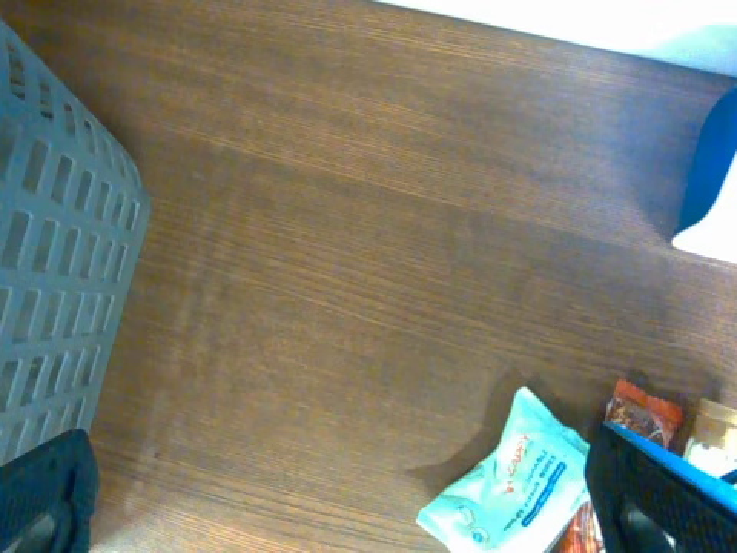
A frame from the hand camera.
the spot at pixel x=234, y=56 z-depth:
406 millimeters.
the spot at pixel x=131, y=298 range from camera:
388 millimeters.
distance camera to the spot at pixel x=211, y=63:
406 millimeters.
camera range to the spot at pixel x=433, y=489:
372 millimeters.
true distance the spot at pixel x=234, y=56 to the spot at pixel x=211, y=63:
20 millimeters.
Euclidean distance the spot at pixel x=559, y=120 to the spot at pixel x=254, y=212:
251 millimeters.
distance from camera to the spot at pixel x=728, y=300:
383 millimeters.
